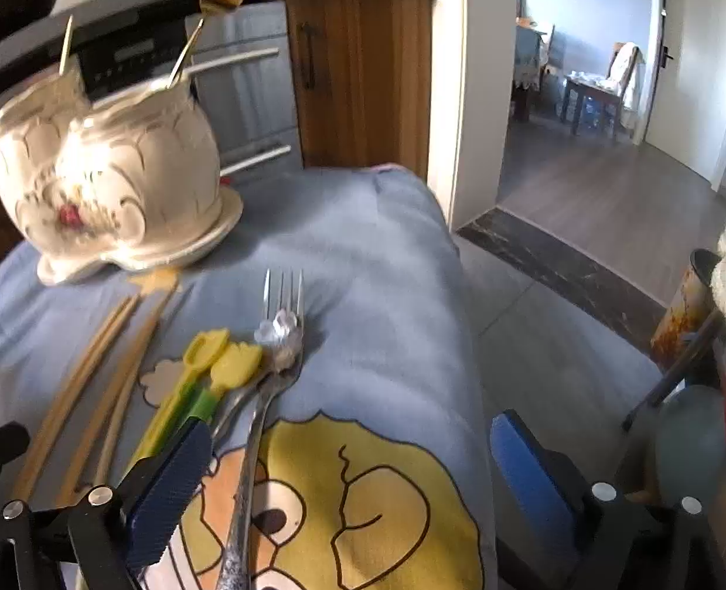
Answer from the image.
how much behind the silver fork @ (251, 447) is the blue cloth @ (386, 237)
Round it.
10 centimetres.
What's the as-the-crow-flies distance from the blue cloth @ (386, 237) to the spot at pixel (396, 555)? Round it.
18 centimetres.
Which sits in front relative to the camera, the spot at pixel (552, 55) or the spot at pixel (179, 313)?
The spot at pixel (179, 313).
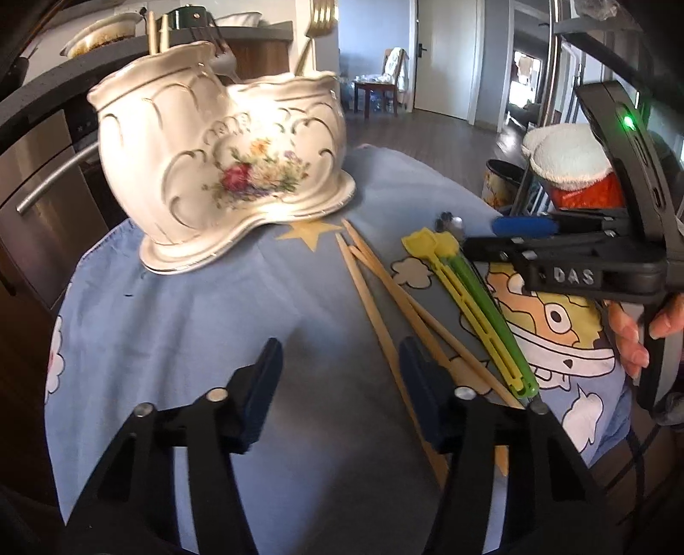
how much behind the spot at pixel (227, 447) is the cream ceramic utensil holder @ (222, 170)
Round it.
8 centimetres.
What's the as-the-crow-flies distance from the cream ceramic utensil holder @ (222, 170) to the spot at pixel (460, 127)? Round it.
334 centimetres.
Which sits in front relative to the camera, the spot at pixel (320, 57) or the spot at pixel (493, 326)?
The spot at pixel (493, 326).
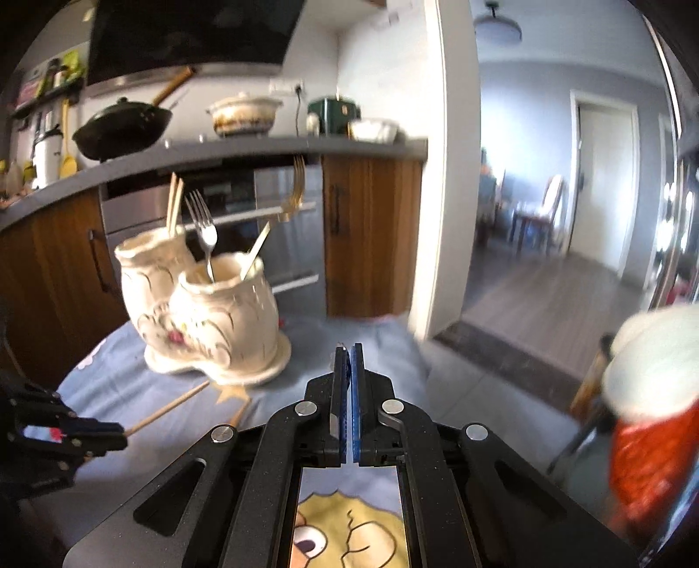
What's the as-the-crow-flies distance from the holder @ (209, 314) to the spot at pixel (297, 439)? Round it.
17 centimetres.
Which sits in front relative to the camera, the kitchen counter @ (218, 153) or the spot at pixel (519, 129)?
The kitchen counter @ (218, 153).
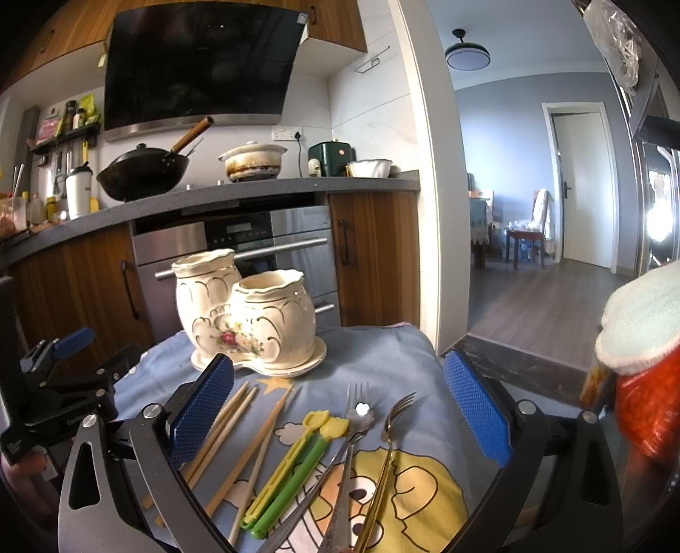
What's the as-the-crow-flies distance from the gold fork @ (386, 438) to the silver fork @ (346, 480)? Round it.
5 centimetres.
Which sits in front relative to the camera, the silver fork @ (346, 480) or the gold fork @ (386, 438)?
The silver fork.
